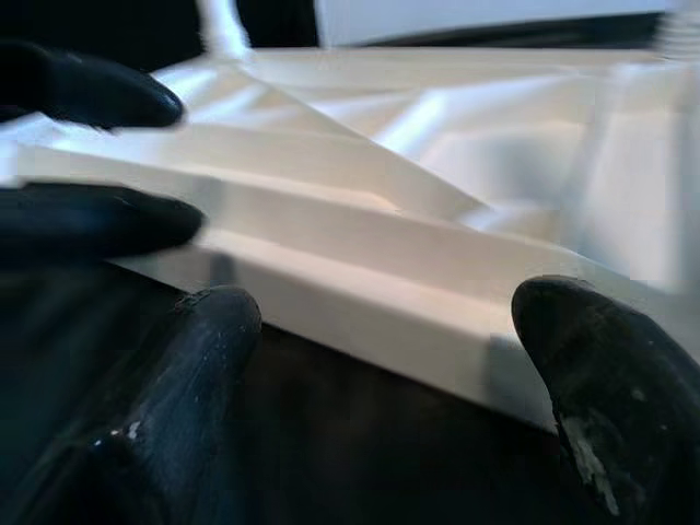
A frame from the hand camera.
Estimate how far the point at column 67, row 323 lies from the point at column 177, row 463 in the physical scene. Use centimeters.
Roughly 16.7 centimetres
Estimate how far the point at column 163, row 392 lies from the point at column 347, row 347 in the physical scene. Use centimeters.
Roughly 9.5 centimetres
Estimate how far the point at column 281, row 259 lies from the point at column 313, row 266 in the physical scene. Use centimeters.
Roughly 1.2 centimetres
Depth order question: does the point at column 313, row 266 come after the point at column 67, row 323 going away from the camera? Yes or no?
No
What's the z-distance of the point at column 163, row 392 from the camera? Use centimeters.
Roughly 6.2 centimetres
